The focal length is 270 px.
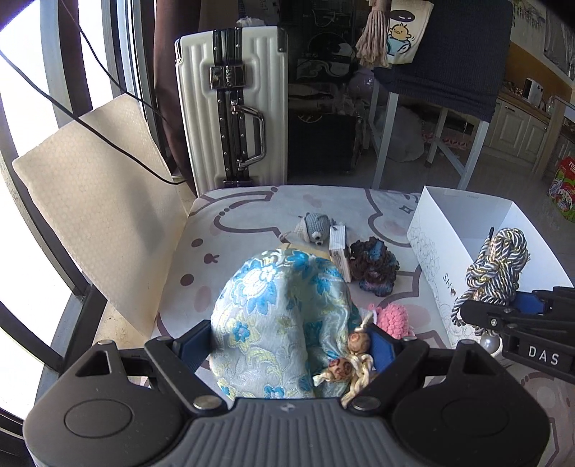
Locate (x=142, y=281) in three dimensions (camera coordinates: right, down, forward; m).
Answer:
(-0.227, 0.031, 0.380)

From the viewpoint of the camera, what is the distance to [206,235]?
49.5 cm

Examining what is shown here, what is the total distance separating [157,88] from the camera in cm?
48.5

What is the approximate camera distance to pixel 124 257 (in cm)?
34.4

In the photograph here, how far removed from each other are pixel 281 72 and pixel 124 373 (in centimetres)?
54.5

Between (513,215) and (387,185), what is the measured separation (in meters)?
0.579

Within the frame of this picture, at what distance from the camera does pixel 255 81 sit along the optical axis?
17.25 inches

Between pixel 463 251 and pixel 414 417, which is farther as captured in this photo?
pixel 463 251

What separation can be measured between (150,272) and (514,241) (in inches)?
18.74

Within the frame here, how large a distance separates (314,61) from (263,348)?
1.355 m

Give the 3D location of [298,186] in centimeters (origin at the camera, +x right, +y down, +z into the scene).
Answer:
(2.6, -16.5, 57.3)

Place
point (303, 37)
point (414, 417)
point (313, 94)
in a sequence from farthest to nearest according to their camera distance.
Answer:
1. point (303, 37)
2. point (313, 94)
3. point (414, 417)

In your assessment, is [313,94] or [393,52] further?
[313,94]

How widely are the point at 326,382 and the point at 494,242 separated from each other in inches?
6.61

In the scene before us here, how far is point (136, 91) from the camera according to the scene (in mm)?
462

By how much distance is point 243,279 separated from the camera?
0.135 meters

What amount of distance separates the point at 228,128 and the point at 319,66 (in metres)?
0.893

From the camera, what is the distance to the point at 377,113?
1.050 metres

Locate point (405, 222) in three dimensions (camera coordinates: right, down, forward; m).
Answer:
(0.256, -0.085, 0.530)

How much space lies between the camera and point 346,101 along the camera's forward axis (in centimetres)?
90.7

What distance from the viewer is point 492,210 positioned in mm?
446

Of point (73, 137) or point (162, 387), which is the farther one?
point (73, 137)

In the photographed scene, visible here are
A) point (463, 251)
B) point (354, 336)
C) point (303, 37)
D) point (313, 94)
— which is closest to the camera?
point (354, 336)
